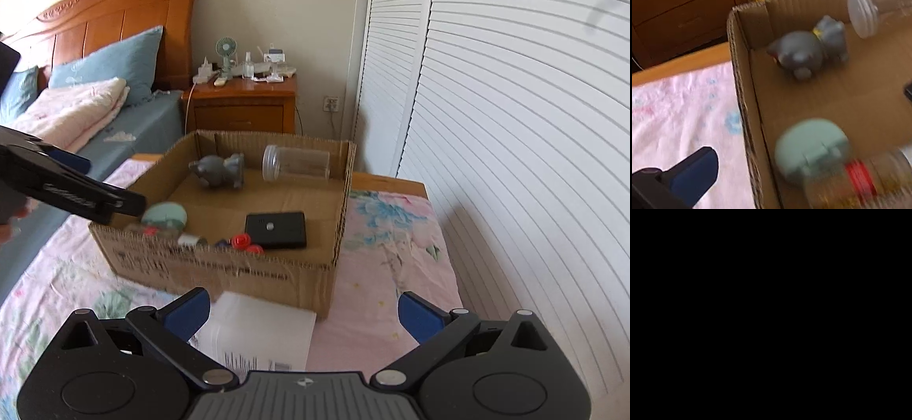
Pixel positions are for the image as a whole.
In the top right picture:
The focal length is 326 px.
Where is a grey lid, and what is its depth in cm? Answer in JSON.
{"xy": [863, 14], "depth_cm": 33.9}
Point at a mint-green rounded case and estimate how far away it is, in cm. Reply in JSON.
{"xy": [810, 147], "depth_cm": 24.3}
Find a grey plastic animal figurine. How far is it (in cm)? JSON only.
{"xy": [810, 50], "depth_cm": 30.0}
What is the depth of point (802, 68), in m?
0.306
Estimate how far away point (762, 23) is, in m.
0.350
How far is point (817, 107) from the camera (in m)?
0.301
